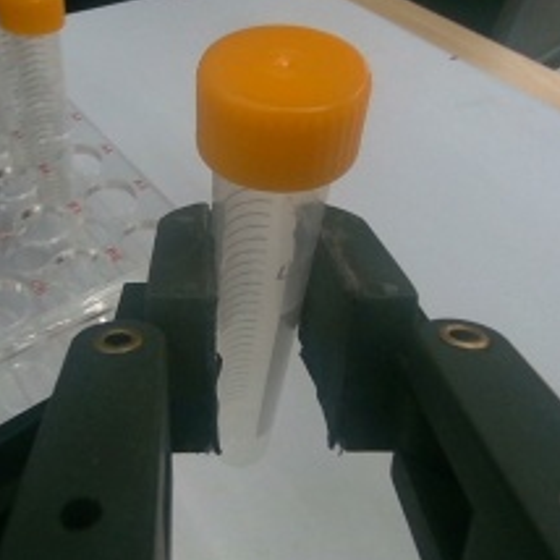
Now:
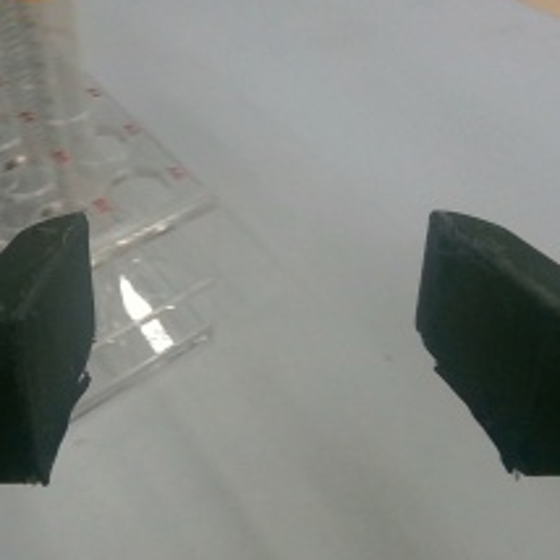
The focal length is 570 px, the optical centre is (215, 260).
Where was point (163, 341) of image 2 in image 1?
hidden
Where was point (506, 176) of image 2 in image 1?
[480, 237]
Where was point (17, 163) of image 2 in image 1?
[33, 212]
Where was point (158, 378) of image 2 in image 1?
hidden
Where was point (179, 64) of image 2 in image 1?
[177, 121]
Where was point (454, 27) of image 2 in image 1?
[432, 97]
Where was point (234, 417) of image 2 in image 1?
[225, 458]
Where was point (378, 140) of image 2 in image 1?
[362, 199]
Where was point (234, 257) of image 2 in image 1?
hidden
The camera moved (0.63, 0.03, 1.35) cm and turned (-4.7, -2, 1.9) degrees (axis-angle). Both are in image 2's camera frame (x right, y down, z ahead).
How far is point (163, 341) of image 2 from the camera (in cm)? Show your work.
In image 1: hidden, so can't triangulate
Estimated depth: about 20.7 cm
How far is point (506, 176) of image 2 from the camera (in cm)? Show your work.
In image 1: (480, 237)
Lens distortion: small
With the camera's turn undone = (480, 237) rotated by (4.7, 2, -1.9) degrees = (505, 180)
Shift in y = 180 - 176 = 4 px, too small to triangulate
Estimated depth: about 27.1 cm
